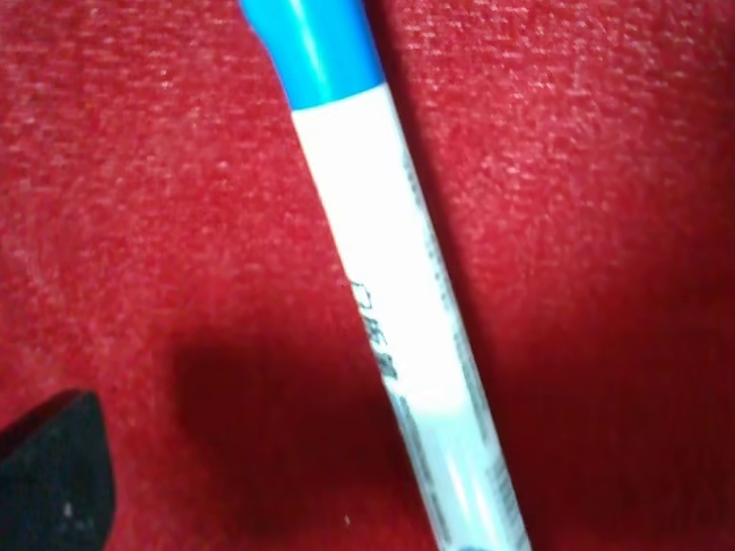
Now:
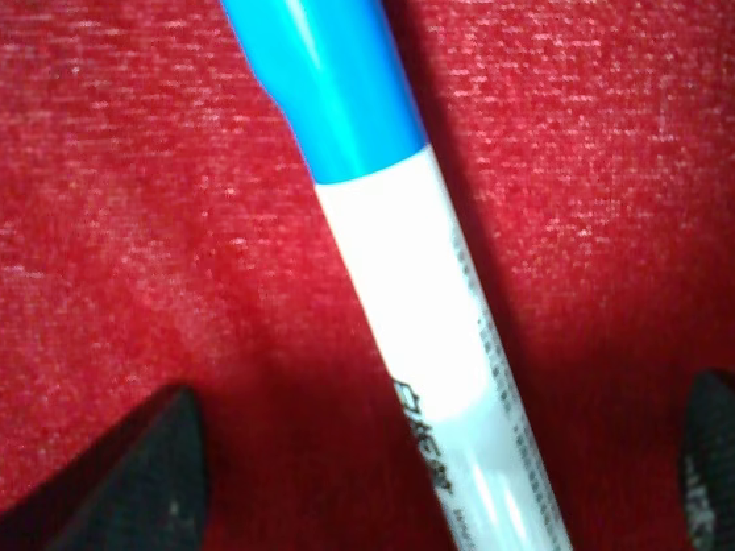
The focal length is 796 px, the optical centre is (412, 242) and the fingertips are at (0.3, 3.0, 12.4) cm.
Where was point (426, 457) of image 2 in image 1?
[377, 351]
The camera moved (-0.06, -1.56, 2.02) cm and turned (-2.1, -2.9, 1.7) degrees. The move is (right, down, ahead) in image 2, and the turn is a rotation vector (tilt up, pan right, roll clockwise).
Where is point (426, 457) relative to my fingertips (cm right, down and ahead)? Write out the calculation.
Match in image 1: (377, 351)
Lens distortion: small
With the camera's turn undone = (377, 351) rotated by (2.1, 2.9, -1.7) degrees = (420, 322)
Shift in y = 322 − 457 = -135 px
Pixels from centre = 322 − 242 = 80 px
Depth = (focal length × move down − pixels from centre × move ahead) ÷ shift = (796 × (-1.56) − 80 × 2.02) ÷ (-135) = (-1241.76 − 161.6) ÷ (-135) = -1403.36 ÷ (-135) = 10.4 cm
Right of the camera = (x − centre x) × depth ÷ focal length = (426 − 412) × 10.4 ÷ 796 = 0.2 cm
Down from the camera = (y − centre y) × depth ÷ focal length = (457 − 242) × 10.4 ÷ 796 = 2.8 cm
From the fingertips = (right, down, depth) − fingertips = (0.2, 2.8, 10.4) − (0.3, 3.0, 12.4) = (-0.1, -0.2, -2.0) cm
Between the fingers? yes
